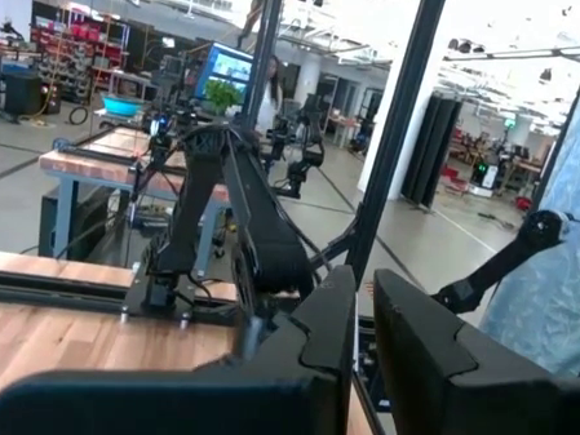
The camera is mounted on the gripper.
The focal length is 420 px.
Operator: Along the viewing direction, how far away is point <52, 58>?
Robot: 502.8 centimetres
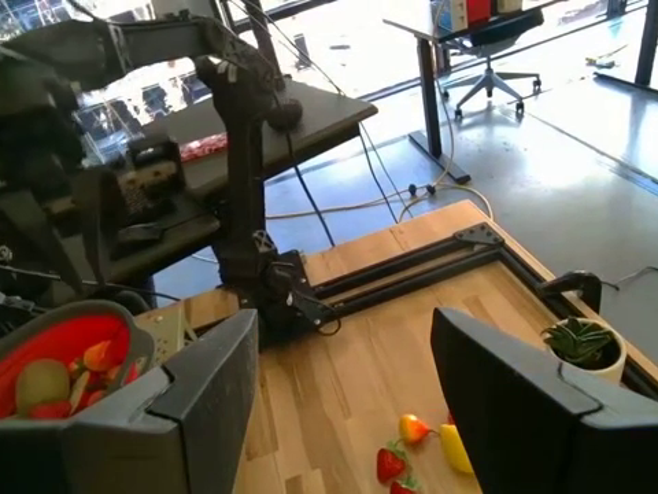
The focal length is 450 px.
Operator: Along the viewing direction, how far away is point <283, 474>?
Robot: 52.4 centimetres
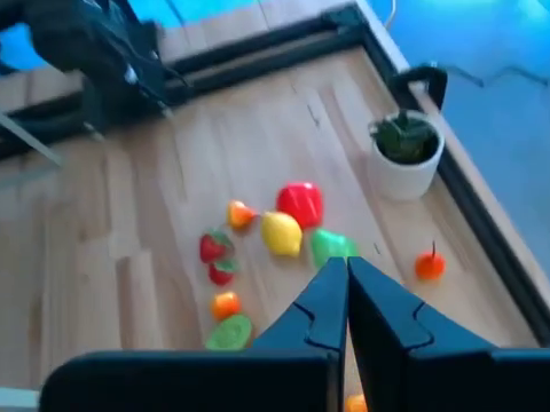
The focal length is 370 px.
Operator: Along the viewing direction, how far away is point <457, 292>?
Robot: 36.8 centimetres
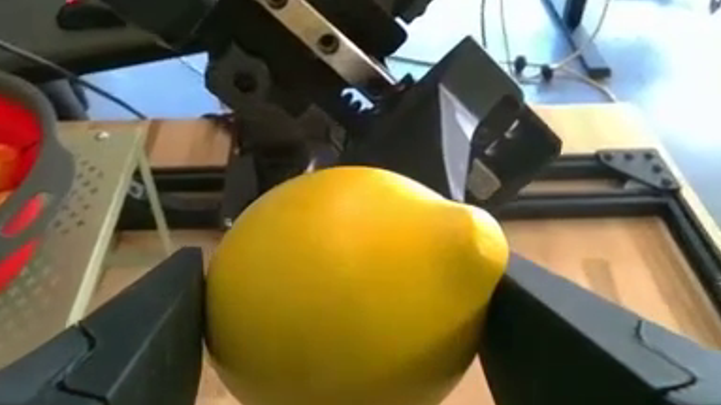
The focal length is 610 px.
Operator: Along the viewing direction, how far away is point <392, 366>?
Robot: 8.2 centimetres
